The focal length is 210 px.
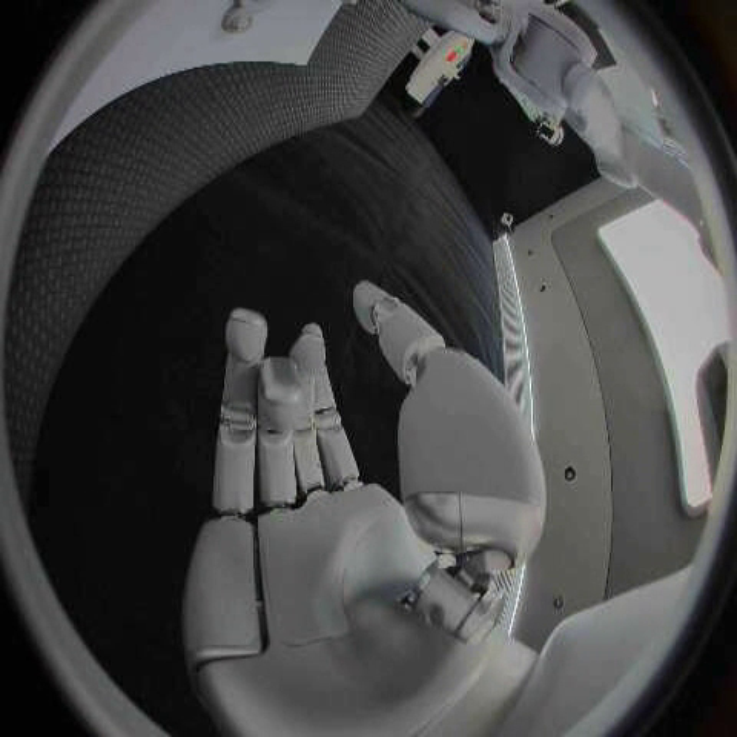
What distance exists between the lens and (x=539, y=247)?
1.67m
